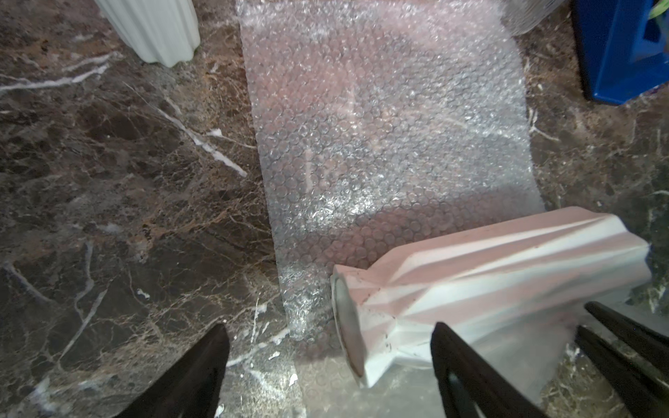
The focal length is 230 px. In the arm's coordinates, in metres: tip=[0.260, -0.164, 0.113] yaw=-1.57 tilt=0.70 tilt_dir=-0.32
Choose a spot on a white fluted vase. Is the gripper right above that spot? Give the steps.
White fluted vase: pixel (154, 25)
Going straight down, the gripper lands at: (297, 292)
Gap right in the image ≈ -0.106 m
Gap up in the image ≈ 0.174 m
Image right, in the arm's axes = (cos(yaw), sin(yaw)) = (cos(-1.57), sin(-1.57)) = (0.001, -1.000)
Image up, in the arm's axes = (-sin(yaw), cos(yaw)) = (1.000, 0.001)
Move = gap right × image right + gap up × image up = -0.106 × (0.001, -1.000) + 0.174 × (1.000, 0.001) = (0.174, 0.106) m
New position = tip + move = (0.260, -0.164) + (0.174, 0.106) = (0.434, -0.058) m
Length of the move = √(0.174² + 0.106²) = 0.204 m
Lined up (within 0.02 m)? 0.204 ≥ 0.02, so no
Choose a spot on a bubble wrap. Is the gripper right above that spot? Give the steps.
Bubble wrap: pixel (386, 87)
Going straight down, the gripper lands at: (297, 292)
Gap right in the image ≈ 0.087 m
Gap up in the image ≈ 0.186 m
Image right, in the arm's axes = (cos(yaw), sin(yaw)) = (cos(-1.57), sin(-1.57)) = (0.001, -1.000)
Image up, in the arm's axes = (-sin(yaw), cos(yaw)) = (1.000, 0.001)
Move = gap right × image right + gap up × image up = 0.087 × (0.001, -1.000) + 0.186 × (1.000, 0.001) = (0.186, -0.087) m
New position = tip + move = (0.260, -0.164) + (0.186, -0.087) = (0.446, -0.251) m
Length of the move = √(0.186² + (-0.087)²) = 0.205 m
Lined up (within 0.02 m)? 0.205 ≥ 0.02, so no
